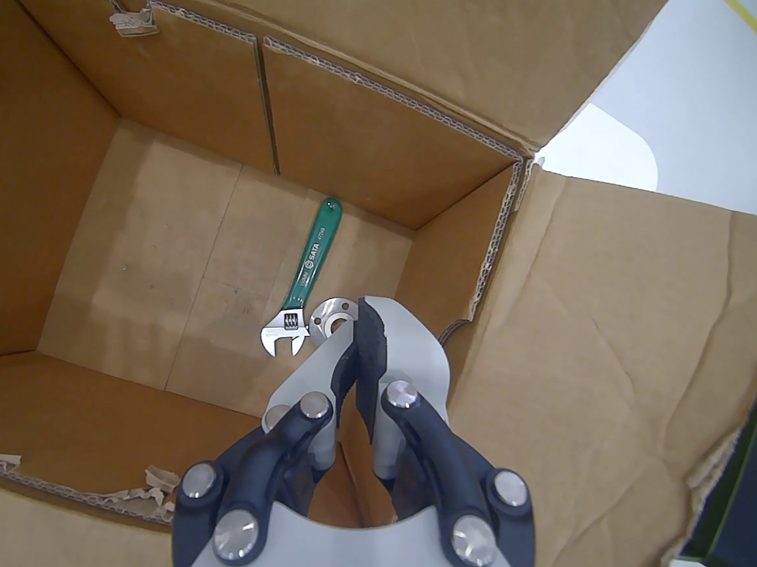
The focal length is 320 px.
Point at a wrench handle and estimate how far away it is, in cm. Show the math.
Position in the image: (325, 225)
Opposite edges: (295, 308), (335, 198)
Span in pixels = sqrt((335 - 295)**2 + (308 - 198)**2) = 117 px
Physical span ~ 10.9 cm
Depth = focal length * physical span / span in pixels = 320 * 10.9 / 117 = 29.8 cm
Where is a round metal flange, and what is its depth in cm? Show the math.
Position in the image: (334, 311)
Opposite edges: (309, 332), (353, 301)
Span in pixels = sqrt((353 - 309)**2 + (332 - 301)**2) = 54 px
Physical span ~ 5.1 cm
Depth = focal length * physical span / span in pixels = 320 * 5.1 / 54 = 30.2 cm
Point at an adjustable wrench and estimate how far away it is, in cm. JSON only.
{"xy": [290, 323], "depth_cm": 29.5}
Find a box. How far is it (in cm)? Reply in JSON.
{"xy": [130, 232], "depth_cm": 27.4}
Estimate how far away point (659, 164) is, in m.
0.361
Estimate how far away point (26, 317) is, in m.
0.244
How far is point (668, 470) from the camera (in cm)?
13.0
